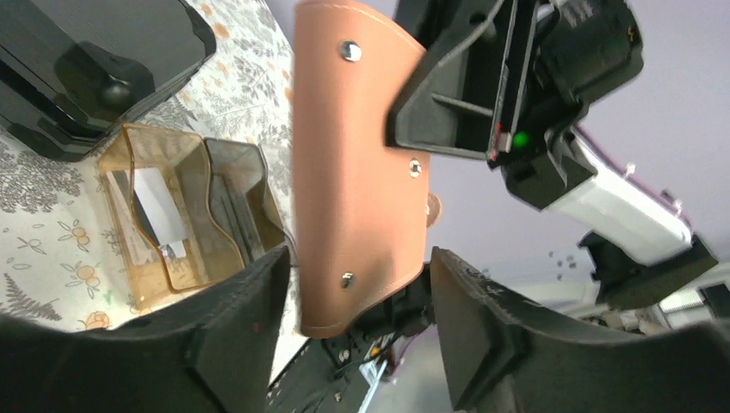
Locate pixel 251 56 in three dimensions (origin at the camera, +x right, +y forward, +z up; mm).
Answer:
(-206, 658, 275)

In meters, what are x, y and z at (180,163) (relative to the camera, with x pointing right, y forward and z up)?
(-0.212, 0.419, 0.053)

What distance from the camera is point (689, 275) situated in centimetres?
38.8

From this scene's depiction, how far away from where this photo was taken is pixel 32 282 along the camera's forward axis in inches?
11.01

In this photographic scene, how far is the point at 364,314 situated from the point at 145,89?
1.309ft

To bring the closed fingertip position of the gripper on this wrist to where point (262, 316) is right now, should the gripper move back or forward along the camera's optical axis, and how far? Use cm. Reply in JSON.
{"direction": "back", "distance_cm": 3.8}

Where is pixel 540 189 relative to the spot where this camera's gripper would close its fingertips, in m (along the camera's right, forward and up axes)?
(0.143, 0.150, 0.035)

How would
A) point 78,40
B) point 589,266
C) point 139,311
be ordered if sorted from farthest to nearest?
point 589,266 > point 139,311 > point 78,40

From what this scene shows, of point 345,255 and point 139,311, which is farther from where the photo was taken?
point 139,311

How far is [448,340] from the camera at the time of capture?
12.1 centimetres

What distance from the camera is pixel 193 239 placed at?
40.6cm

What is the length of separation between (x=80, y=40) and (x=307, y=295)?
0.280 metres

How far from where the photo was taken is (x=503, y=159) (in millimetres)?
292

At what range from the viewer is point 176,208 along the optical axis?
0.404 m

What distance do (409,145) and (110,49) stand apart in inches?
10.91

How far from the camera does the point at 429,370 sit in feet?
2.268

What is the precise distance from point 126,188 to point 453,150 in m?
0.345

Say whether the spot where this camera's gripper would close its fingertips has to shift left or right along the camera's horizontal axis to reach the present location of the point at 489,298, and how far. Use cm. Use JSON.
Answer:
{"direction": "right", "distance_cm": 3.2}

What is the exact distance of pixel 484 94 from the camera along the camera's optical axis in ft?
0.609

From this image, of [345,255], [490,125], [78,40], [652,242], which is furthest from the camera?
[652,242]

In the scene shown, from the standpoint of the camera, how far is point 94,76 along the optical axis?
0.271 m

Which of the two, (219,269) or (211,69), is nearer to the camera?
(219,269)

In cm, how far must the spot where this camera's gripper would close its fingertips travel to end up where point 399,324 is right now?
38.8

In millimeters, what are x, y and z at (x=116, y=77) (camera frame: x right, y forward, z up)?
(-191, 279, 102)

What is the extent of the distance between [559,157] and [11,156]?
0.443 metres

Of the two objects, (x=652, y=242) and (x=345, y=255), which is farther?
(x=652, y=242)

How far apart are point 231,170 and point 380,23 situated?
1.193 feet
